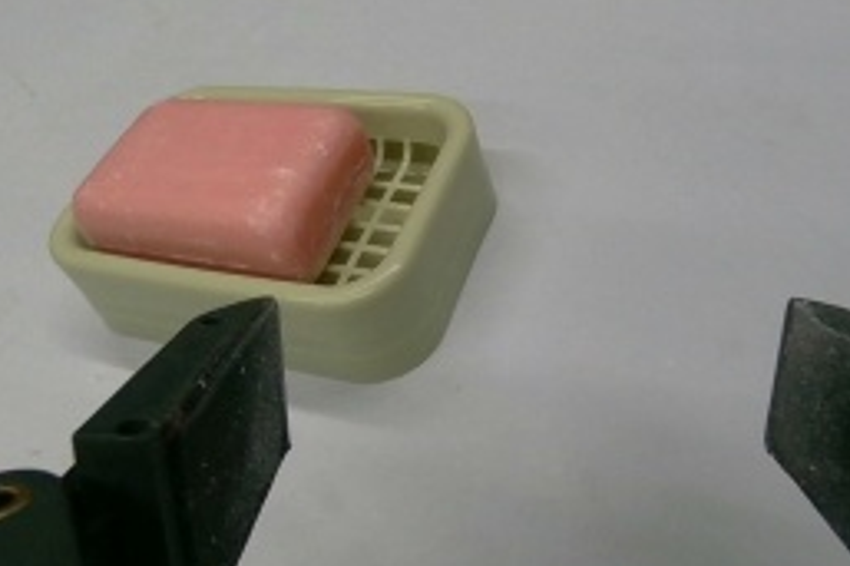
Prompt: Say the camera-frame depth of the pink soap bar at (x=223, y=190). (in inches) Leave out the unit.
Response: 7.6

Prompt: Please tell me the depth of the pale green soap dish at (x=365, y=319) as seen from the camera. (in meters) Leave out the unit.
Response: 0.182

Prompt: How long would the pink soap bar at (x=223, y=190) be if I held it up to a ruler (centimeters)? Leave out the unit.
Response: 7.8

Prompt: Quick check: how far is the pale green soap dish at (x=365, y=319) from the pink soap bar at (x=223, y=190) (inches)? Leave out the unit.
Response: 2.1

